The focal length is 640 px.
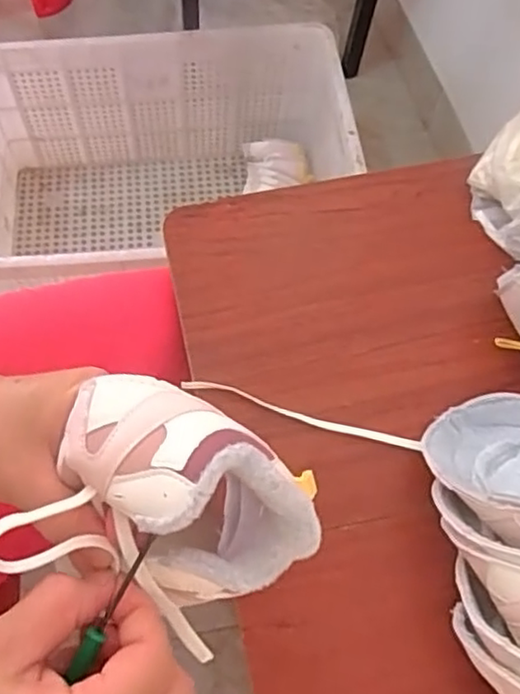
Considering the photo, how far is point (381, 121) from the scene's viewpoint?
139.1 cm

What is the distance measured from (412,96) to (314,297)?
0.986 metres

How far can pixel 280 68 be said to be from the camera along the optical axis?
3.373 feet

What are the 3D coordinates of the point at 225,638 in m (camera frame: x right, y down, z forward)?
(-0.052, 0.400, 0.937)

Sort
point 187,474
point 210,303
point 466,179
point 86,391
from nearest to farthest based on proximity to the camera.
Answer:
point 187,474
point 86,391
point 210,303
point 466,179

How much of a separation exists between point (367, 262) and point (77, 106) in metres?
0.742

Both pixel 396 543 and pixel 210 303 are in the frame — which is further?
pixel 210 303

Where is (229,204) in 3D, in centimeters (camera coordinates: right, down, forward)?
(-2.8, -13.0, 57.3)

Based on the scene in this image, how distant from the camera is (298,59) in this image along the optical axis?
40.00 inches

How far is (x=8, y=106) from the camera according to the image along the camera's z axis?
3.409ft

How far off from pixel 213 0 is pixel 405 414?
3.539 ft

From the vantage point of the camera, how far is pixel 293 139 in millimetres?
1154

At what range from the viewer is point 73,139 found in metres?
1.145

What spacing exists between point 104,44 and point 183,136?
9.66 inches

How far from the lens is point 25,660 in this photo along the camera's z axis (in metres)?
0.235

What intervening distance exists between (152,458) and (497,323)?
0.373 m

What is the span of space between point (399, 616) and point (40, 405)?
29.4 cm

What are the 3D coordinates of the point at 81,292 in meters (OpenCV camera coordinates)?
(-0.158, -0.049, 0.555)

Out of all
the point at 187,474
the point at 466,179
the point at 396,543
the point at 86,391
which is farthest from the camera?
the point at 466,179

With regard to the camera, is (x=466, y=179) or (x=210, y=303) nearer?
(x=210, y=303)

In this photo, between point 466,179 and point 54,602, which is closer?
point 54,602

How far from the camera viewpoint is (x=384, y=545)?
1.541 ft

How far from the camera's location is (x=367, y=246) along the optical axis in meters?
0.564
